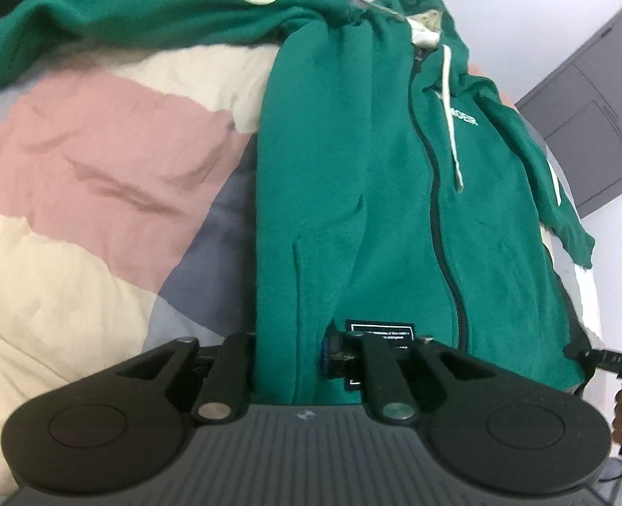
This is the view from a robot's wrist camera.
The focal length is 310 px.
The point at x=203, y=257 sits 198 mm from the camera.
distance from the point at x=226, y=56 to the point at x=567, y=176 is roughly 1583 mm
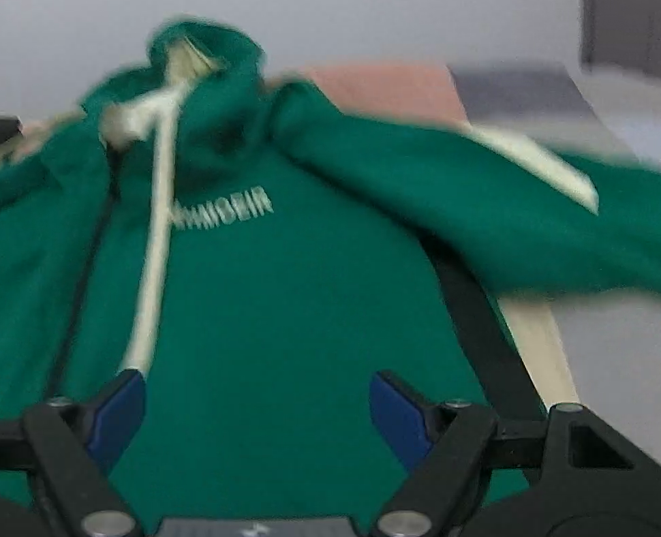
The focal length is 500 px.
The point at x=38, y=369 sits 302 mm from the camera.
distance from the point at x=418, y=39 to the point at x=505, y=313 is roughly 1388 mm
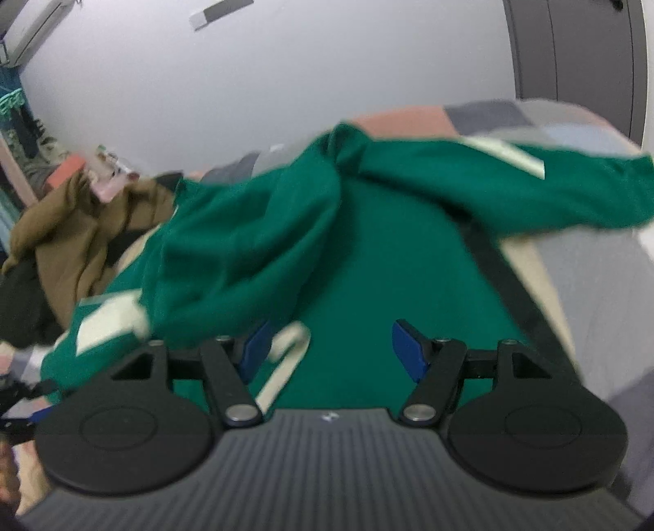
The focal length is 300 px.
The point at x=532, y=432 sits 42 mm from the camera.
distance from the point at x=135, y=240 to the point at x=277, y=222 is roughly 502 mm
